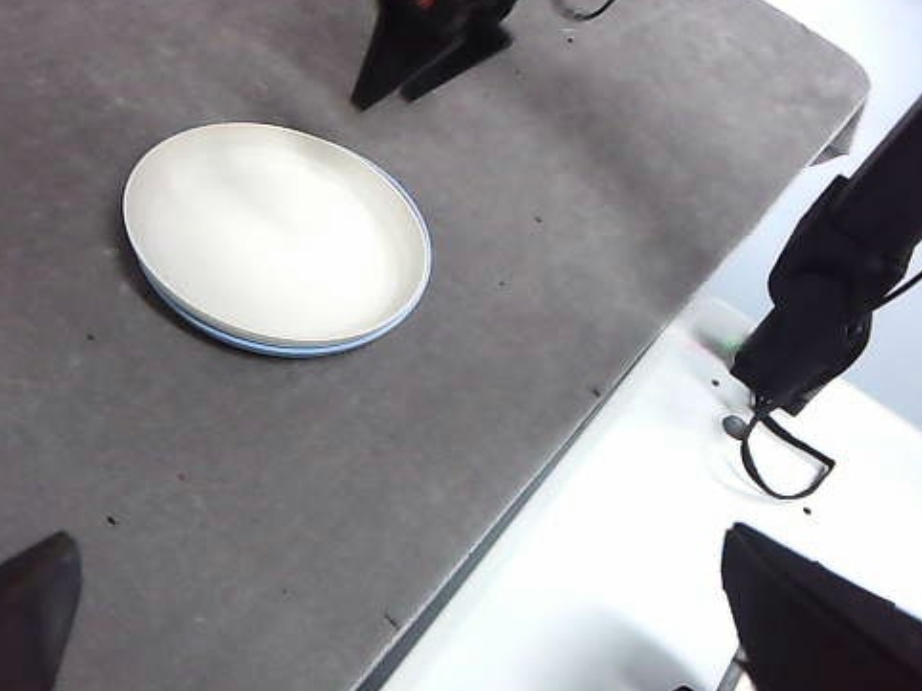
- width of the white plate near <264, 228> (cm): 20.5
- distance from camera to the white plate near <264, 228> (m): 0.599
